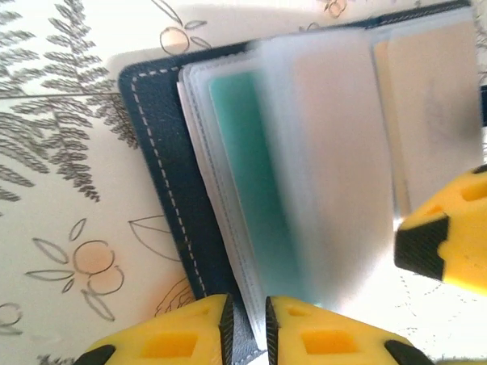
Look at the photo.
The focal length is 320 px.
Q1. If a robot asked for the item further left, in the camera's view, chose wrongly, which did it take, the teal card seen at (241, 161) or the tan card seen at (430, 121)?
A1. The tan card.

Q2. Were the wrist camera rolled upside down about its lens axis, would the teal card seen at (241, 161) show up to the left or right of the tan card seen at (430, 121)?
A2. Right.

